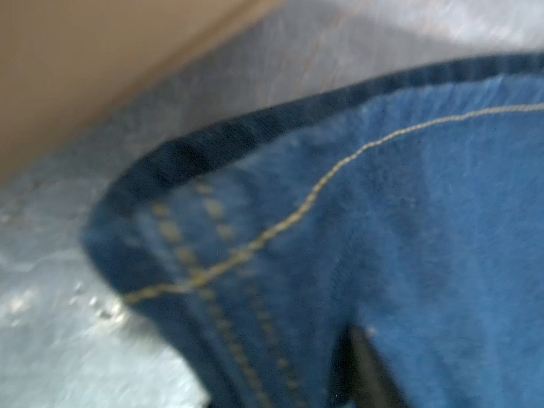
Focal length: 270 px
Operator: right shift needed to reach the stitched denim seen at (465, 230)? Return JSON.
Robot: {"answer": true}
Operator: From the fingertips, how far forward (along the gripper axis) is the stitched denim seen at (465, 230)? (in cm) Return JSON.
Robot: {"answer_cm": 3.2}
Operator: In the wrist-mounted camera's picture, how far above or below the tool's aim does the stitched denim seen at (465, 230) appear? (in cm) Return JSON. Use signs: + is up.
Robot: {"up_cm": 1.8}
